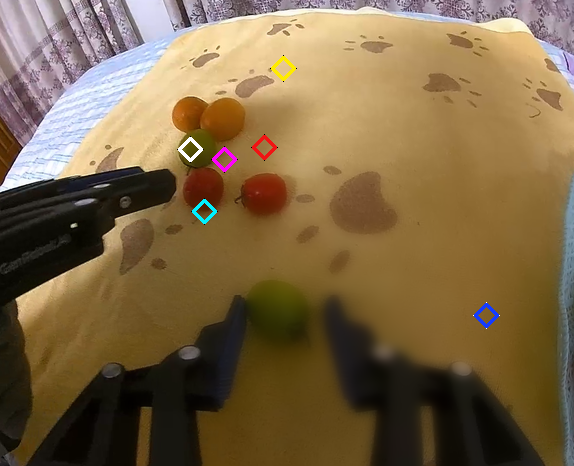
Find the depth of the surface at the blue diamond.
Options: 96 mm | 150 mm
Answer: 96 mm
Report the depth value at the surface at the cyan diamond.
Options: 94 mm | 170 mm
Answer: 170 mm
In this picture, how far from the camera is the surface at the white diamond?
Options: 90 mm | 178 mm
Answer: 178 mm
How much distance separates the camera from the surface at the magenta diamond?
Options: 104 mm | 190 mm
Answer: 190 mm
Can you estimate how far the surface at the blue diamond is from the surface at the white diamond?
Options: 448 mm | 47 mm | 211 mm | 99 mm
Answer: 211 mm
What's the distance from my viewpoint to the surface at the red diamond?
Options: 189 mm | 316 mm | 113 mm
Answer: 189 mm
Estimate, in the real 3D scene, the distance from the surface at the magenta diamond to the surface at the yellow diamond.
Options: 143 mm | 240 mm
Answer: 143 mm
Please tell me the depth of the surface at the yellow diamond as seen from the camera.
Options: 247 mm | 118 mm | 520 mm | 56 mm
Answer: 247 mm
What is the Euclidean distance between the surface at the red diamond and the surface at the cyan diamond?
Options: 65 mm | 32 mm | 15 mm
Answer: 65 mm
